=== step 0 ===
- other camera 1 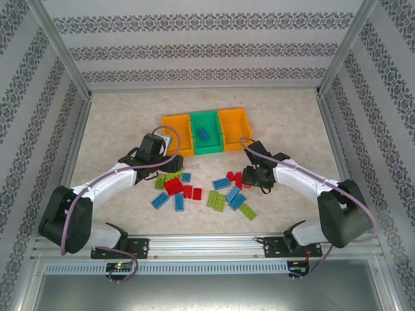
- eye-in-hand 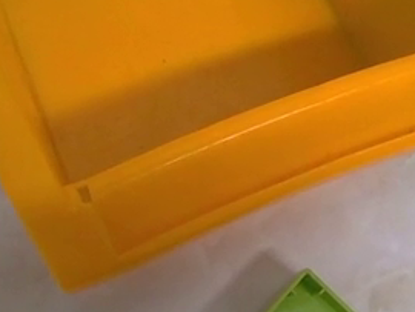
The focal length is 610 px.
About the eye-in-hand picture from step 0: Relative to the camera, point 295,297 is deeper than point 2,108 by 0.054 m.
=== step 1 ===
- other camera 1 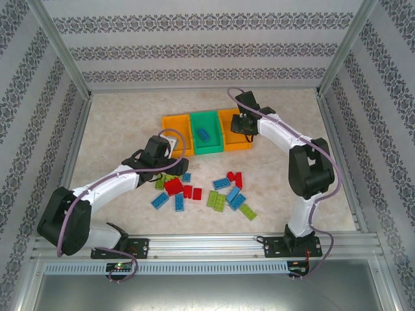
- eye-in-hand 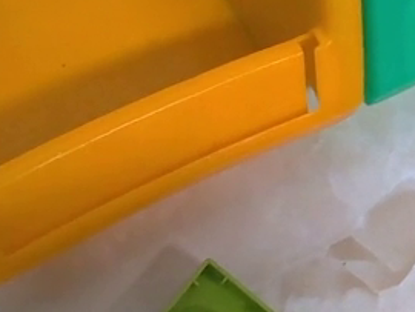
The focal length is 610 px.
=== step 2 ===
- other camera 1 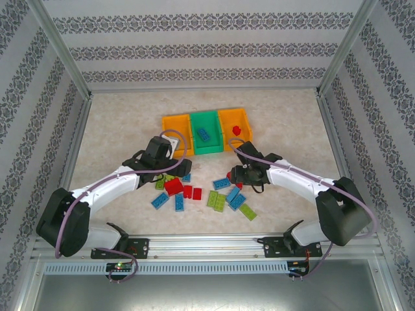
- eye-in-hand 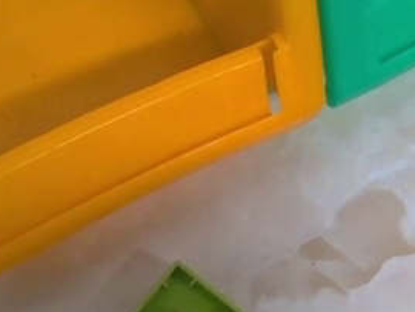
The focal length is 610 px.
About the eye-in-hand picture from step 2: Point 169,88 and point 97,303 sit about 0.070 m from each other.
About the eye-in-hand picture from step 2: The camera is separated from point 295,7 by 0.155 m.
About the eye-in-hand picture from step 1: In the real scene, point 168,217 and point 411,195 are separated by 0.080 m, point to point.
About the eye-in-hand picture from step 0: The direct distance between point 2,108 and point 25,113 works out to 0.008 m.
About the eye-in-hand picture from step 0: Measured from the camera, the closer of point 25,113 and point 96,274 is point 25,113.
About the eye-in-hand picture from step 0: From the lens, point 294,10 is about 0.201 m away.
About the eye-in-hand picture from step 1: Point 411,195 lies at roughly 0.197 m from the camera.
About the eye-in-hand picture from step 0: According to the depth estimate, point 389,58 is 0.179 m from the camera.
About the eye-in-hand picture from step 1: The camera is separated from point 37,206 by 0.145 m.
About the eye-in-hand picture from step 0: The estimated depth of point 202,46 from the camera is 0.193 m.
